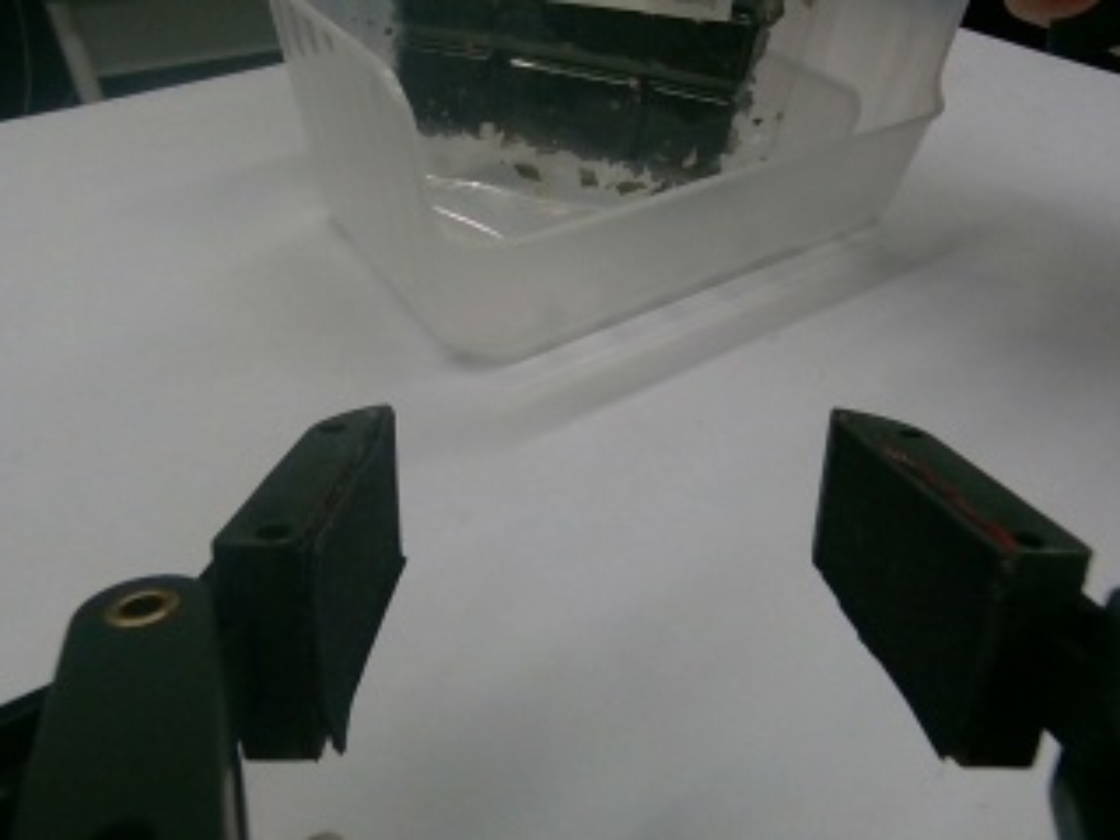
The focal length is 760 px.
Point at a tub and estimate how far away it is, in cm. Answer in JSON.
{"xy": [582, 264], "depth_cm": 23.7}
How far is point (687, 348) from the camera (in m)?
0.265
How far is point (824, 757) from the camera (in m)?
0.168
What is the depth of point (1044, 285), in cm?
30.6
